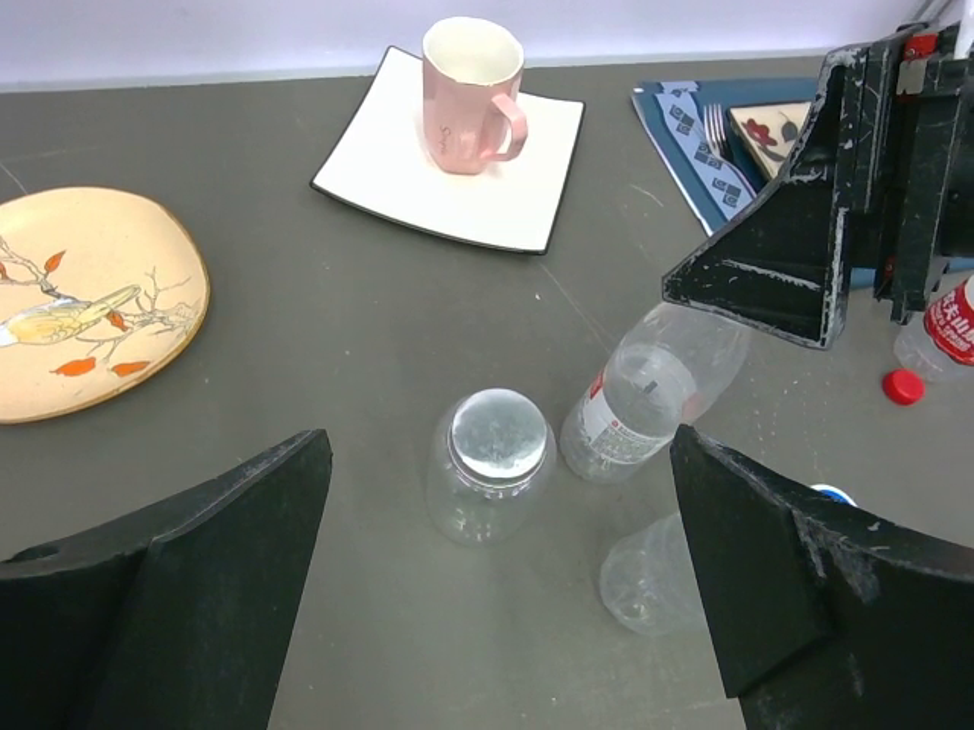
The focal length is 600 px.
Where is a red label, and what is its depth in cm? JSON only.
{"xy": [948, 320], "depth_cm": 48.5}
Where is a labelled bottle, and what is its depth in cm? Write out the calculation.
Pixel: (674, 364)
Opposite edges: (610, 358), (688, 422)
Apparent span = sqrt((688 - 610)^2 + (422 - 358)^2) = 101 px
Actual span: about 5.7 cm
Depth = focal length * actual span / apparent span = 600 * 5.7 / 101 = 33.9 cm
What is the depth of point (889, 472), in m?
0.487
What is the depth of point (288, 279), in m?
0.491
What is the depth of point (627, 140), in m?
0.631
